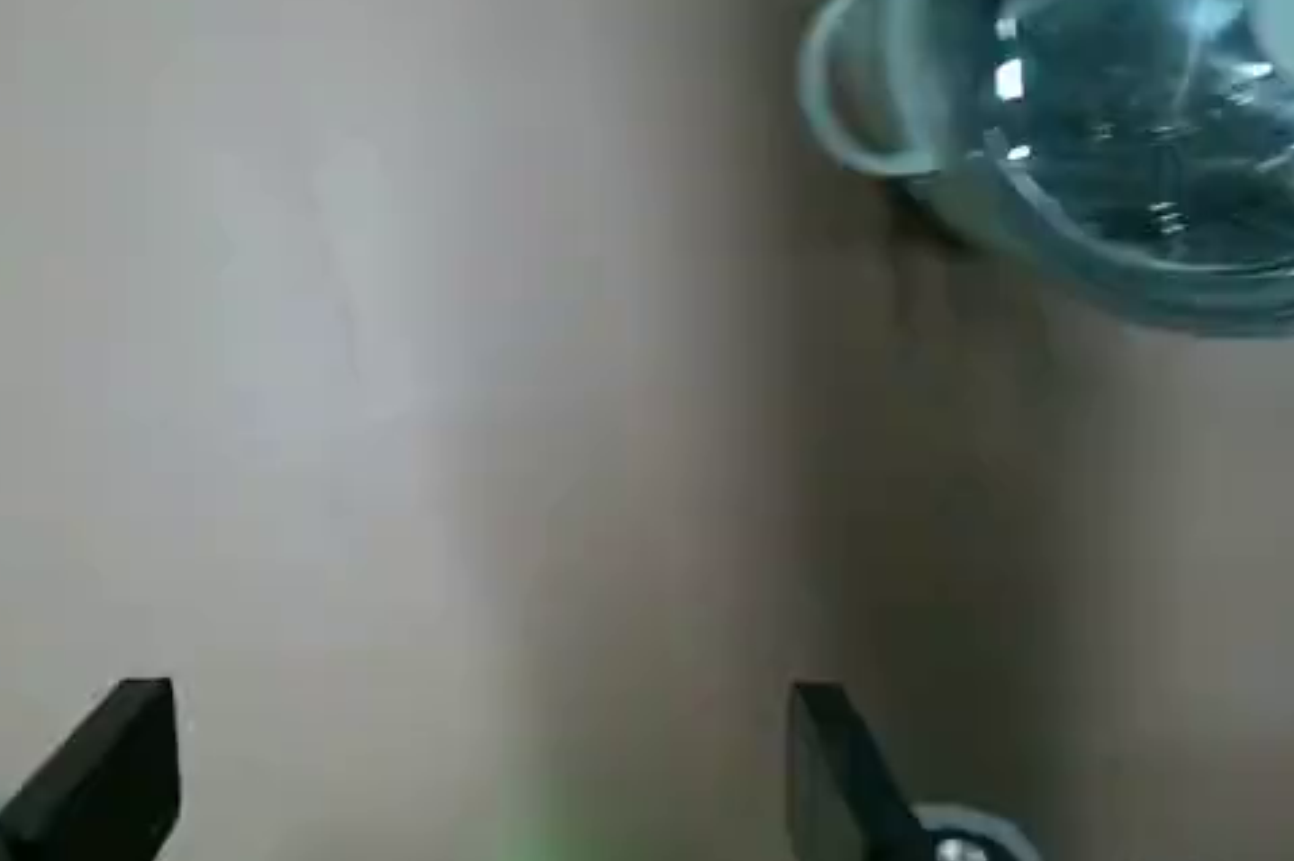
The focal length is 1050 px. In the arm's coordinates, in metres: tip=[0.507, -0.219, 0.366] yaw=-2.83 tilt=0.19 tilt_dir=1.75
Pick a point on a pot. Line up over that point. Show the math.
Pot: pixel (1138, 20)
Going straight down, the gripper lands at: (559, 225)
Gap right in the image ≈ 0.200 m
Gap up in the image ≈ 0.094 m
Image right, in the arm's axes = (cos(yaw), sin(yaw)) = (cos(-2.83), sin(-2.83)) = (-0.952, -0.307)
Image up, in the arm's axes = (-sin(yaw), cos(yaw)) = (0.307, -0.952)
Move = gap right × image right + gap up × image up = 0.200 × (-0.952, -0.307) + 0.094 × (0.307, -0.952) = (-0.162, -0.151) m
Goal = tip + move = (0.507, -0.219) + (-0.162, -0.151) = (0.345, -0.370) m
Length of the move = √((-0.162)² + (-0.151)²) = 0.221 m
Lined up before moving (within 0.02 m)? 0.221 ≥ 0.02, so no
